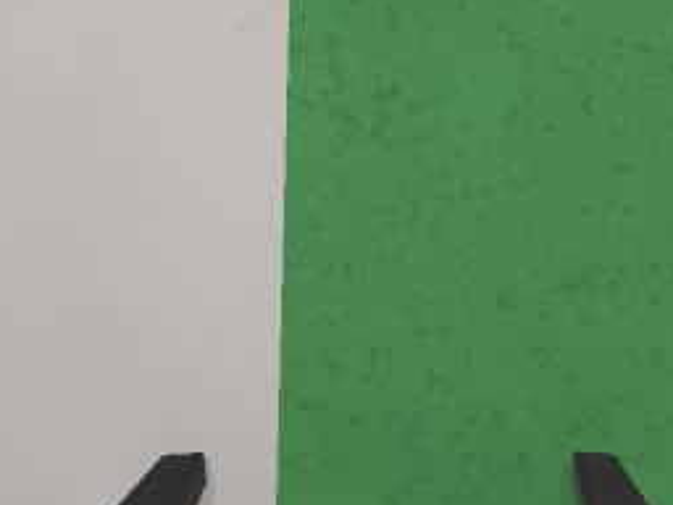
In this picture, how far from the camera is point column 266, row 240? Give it in m. Roughly 0.151 m.
Let me know the depth of point column 506, row 122. Give it in m. Roughly 0.138 m.
Find the depth of point column 598, row 172. Give it in m. Roughly 0.139 m.
How far does point column 53, row 209 lie from the point of view of this shot? Give it in m. Roughly 0.153 m.
Compute the depth of point column 450, row 345 in camera coordinates. Give it in m. Roughly 0.155 m.
Where along the depth axis is point column 164, row 277, counting from the camera? Give it in m. Roughly 0.156 m.
Estimate the camera's range to point column 498, row 256. Give it in m. Roughly 0.147 m.
